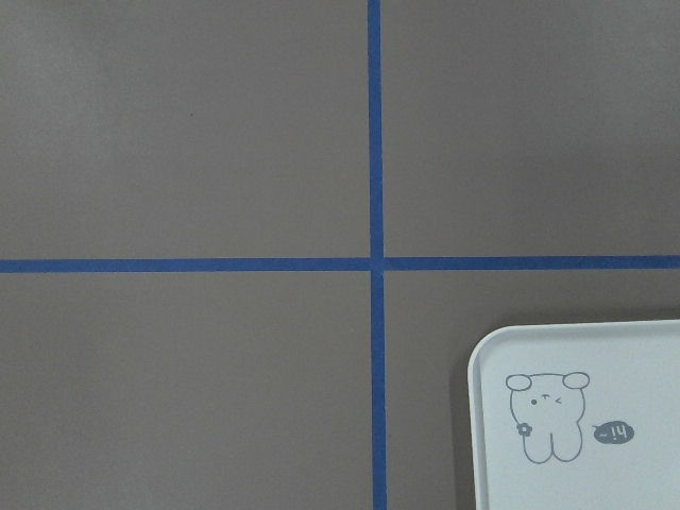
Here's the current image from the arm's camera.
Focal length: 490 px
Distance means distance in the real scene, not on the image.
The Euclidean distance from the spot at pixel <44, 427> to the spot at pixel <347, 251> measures 26.3 cm.
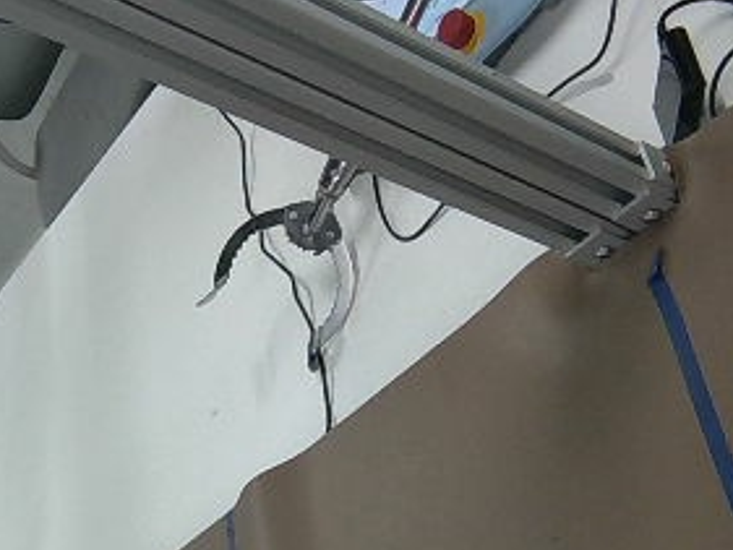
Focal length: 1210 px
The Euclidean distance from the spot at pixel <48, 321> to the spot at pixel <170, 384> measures 37.7 cm.
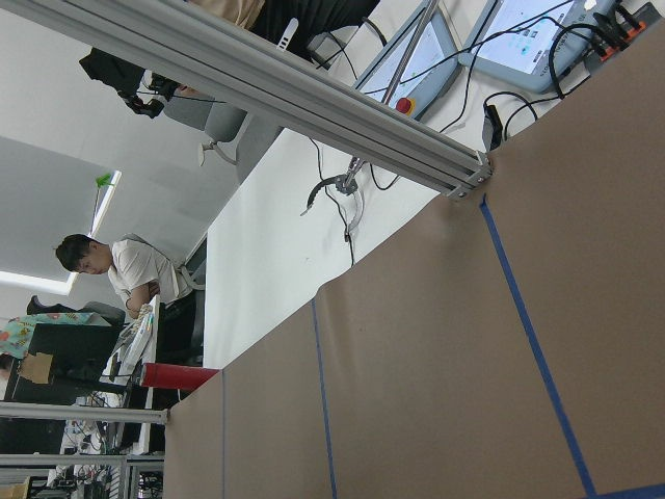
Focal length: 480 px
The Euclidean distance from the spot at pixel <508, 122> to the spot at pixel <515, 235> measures 20.6 cm.
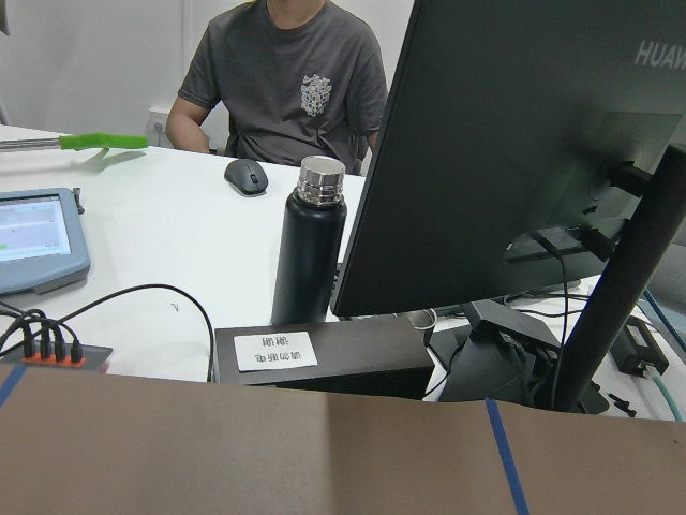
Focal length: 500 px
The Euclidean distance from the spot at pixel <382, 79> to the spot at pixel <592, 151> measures 87.6 cm.
